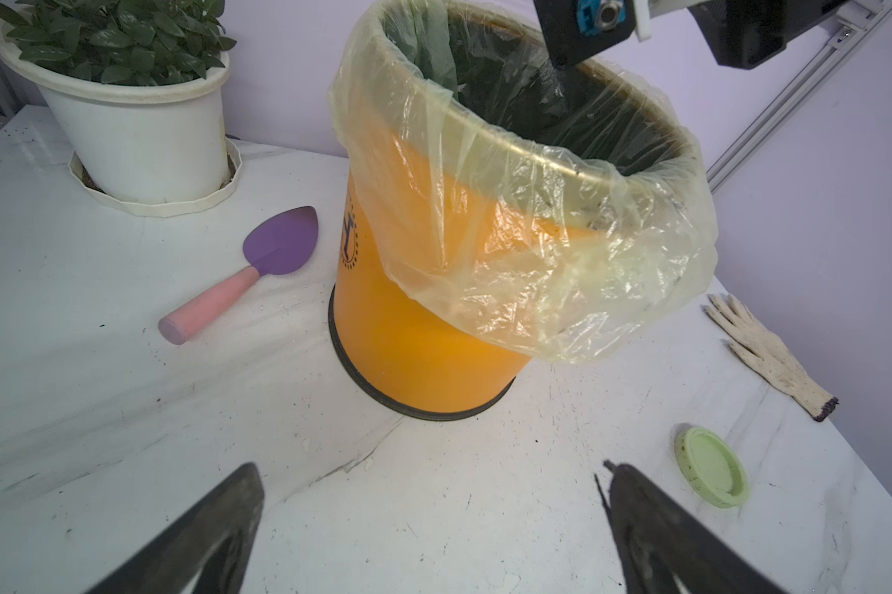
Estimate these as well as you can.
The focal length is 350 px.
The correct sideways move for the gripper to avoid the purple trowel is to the right.
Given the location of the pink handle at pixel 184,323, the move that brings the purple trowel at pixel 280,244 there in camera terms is 1.2in to the left, 3.0in down and 4.4in back.
